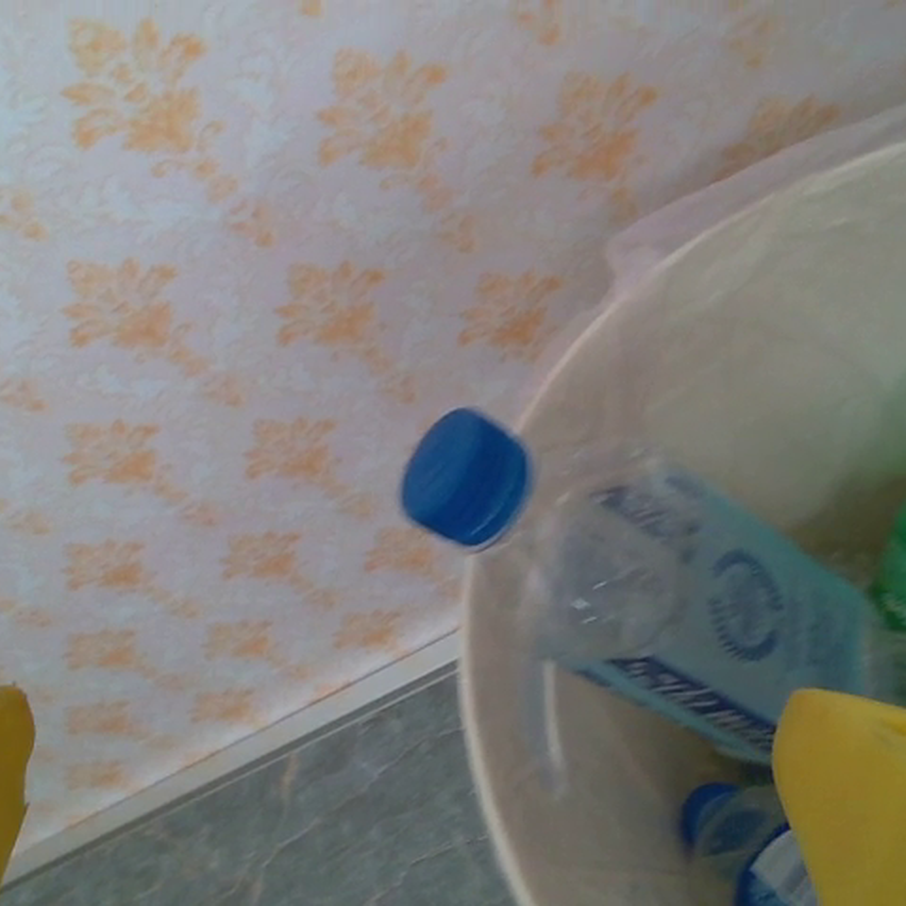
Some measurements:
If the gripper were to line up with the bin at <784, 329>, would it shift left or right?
Right
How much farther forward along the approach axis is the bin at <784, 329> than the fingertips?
18.4 centimetres
